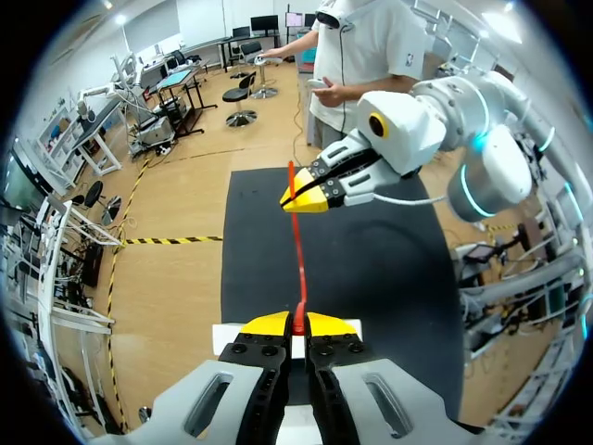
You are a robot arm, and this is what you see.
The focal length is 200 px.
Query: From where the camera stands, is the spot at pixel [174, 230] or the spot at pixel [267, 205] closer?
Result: the spot at pixel [267, 205]
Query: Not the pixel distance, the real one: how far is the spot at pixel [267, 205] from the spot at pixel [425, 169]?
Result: about 1.96 metres
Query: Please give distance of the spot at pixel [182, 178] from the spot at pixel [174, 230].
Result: about 0.55 metres
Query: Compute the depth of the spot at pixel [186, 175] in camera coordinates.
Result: about 1.58 metres
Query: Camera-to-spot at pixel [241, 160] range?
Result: about 1.65 metres
